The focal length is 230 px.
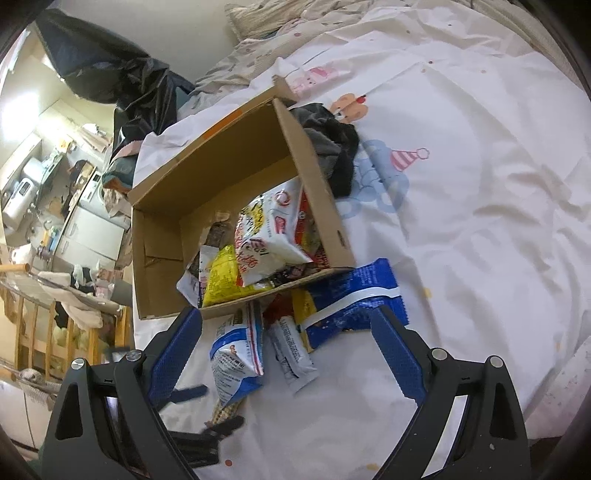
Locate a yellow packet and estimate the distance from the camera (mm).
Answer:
[221, 277], 258 mm

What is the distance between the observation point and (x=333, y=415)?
0.571 ft

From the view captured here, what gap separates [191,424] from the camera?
0.244 meters

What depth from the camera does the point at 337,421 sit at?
168 mm

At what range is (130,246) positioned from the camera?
2.099 m

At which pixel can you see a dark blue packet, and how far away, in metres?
(354,292), 0.188 metres

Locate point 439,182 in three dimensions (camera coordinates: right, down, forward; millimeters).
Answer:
(169, -70, 203)

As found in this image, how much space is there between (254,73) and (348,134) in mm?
659

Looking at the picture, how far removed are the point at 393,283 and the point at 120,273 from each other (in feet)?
8.286

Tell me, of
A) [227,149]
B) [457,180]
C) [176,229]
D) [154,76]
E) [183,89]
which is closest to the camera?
[457,180]

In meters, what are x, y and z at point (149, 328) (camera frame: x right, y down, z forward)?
(-0.297, 0.180, 0.405)

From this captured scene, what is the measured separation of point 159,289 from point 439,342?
0.367m

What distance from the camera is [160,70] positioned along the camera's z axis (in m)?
0.605

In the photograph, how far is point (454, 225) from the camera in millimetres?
184

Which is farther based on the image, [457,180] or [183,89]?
[183,89]

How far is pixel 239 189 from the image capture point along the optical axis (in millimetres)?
331

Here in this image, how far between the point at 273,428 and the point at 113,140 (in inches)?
45.56

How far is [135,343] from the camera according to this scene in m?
0.411

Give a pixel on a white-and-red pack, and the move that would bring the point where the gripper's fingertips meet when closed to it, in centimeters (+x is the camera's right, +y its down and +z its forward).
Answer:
[273, 229], offset (-1.2, -5.0, 6.2)

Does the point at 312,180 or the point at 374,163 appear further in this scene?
the point at 374,163

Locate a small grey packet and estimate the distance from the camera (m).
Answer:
(291,355), 0.211 m
